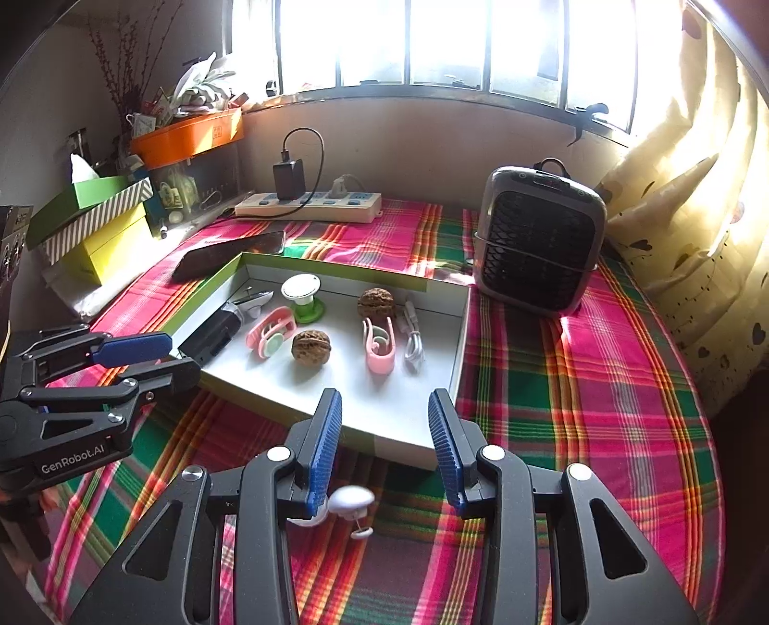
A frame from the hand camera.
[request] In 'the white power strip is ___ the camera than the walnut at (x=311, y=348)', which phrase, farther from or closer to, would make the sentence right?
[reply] farther from
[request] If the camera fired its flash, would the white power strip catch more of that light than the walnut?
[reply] no
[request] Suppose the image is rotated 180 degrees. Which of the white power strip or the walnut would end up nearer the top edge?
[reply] the walnut
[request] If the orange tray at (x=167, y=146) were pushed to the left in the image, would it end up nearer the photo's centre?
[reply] no
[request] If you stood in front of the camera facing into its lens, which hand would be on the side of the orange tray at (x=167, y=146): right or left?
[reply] right
